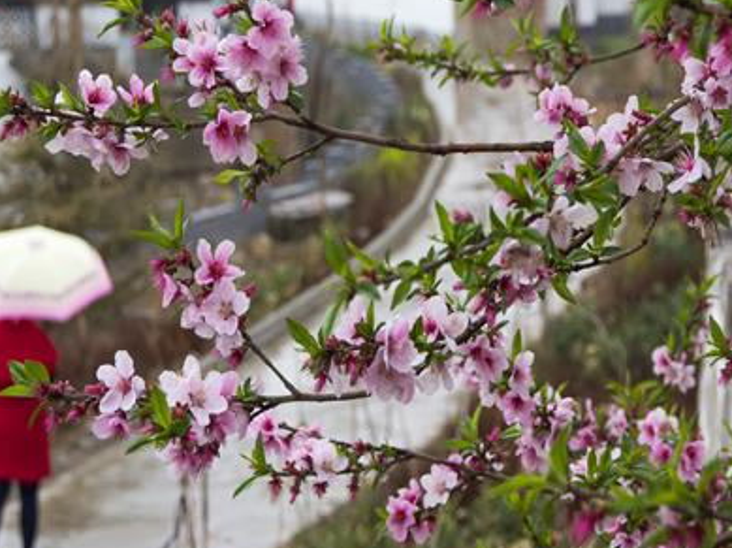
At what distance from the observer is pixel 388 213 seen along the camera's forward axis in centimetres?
1896

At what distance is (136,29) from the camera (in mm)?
3520

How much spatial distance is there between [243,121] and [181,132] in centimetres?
14

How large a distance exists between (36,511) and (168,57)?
623cm

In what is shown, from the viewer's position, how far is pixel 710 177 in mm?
3259

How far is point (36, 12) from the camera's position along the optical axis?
101 ft

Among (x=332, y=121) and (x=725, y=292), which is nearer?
(x=725, y=292)

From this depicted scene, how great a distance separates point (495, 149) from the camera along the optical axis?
3249 mm

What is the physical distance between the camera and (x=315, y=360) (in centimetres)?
307

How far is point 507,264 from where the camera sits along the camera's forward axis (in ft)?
9.64

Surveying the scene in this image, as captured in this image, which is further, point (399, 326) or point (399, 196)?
point (399, 196)

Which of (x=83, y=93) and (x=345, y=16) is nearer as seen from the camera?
(x=83, y=93)

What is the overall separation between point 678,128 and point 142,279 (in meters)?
13.3

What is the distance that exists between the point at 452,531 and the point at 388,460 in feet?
16.9

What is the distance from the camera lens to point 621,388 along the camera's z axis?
4.71 metres

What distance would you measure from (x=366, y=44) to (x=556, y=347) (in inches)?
282

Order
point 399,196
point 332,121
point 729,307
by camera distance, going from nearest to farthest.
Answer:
1. point 729,307
2. point 399,196
3. point 332,121

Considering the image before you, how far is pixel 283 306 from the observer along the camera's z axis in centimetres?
1576

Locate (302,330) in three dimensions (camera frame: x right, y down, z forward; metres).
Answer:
(-0.09, 0.08, 3.03)

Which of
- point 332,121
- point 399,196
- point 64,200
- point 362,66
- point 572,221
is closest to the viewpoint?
point 572,221

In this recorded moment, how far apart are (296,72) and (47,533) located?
7.64 meters

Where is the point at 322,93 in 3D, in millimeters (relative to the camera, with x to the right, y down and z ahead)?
(-452, -1886, 22043)

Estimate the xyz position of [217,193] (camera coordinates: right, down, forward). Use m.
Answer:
(-1.60, -0.87, 22.78)
